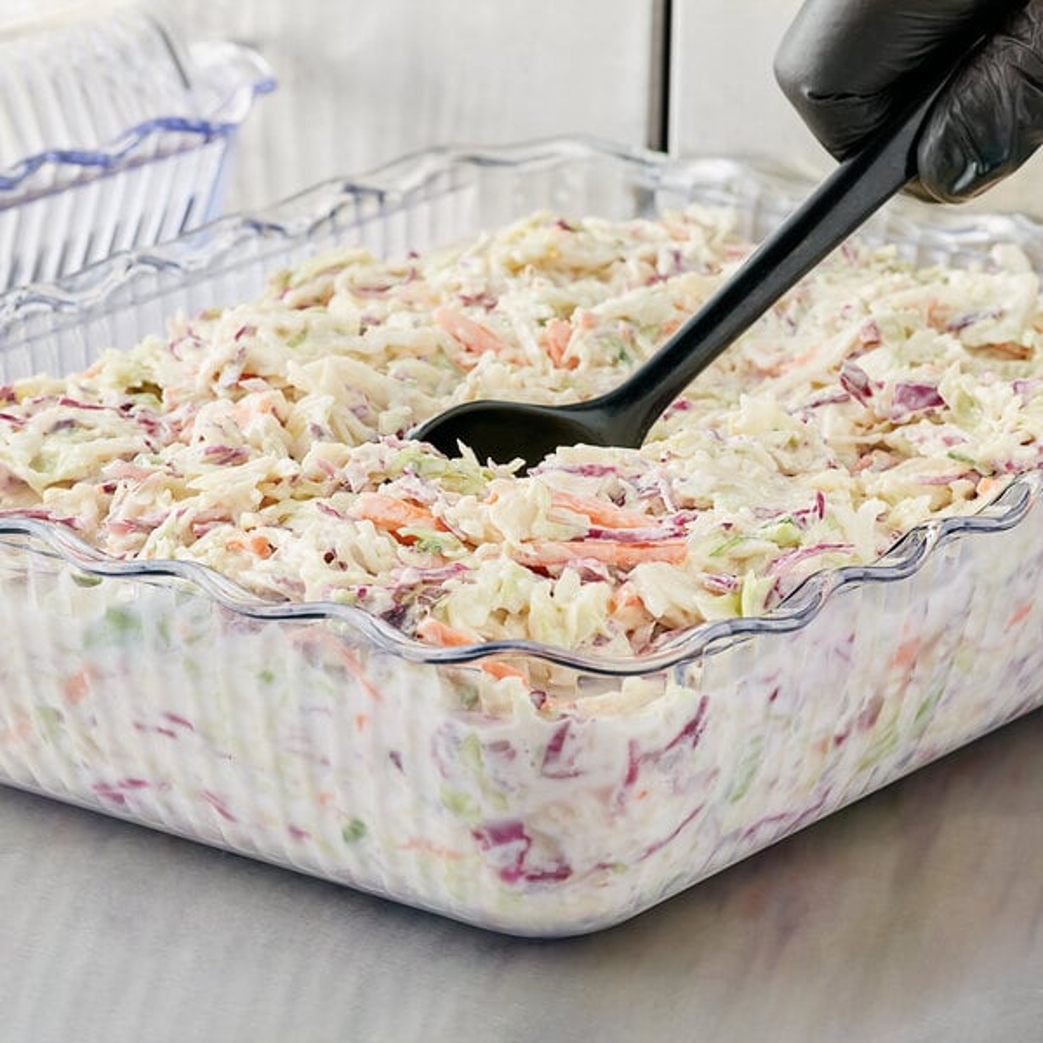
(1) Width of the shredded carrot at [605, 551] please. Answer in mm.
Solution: 6 mm
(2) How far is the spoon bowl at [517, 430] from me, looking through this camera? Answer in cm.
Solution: 91 cm
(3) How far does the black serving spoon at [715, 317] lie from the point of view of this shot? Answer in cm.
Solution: 91 cm
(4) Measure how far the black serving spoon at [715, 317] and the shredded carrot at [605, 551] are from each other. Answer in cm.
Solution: 13 cm
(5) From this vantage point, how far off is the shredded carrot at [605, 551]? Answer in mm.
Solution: 810 mm
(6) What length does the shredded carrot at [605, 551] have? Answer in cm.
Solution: 4 cm
